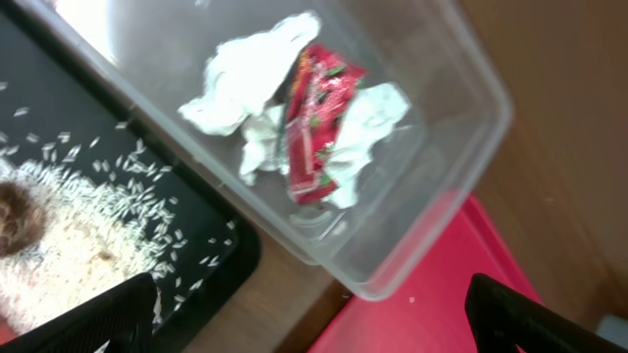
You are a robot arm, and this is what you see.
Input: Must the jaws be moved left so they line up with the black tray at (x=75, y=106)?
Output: yep
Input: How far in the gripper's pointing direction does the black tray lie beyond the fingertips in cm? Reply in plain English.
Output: 14.3 cm or so.
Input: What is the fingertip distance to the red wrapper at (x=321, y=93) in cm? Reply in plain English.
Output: Distance is 18.4 cm.
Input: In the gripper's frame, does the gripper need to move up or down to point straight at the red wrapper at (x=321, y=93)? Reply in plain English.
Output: It's up in the gripper's frame.
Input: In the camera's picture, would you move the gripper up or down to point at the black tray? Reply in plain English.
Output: The answer is up.
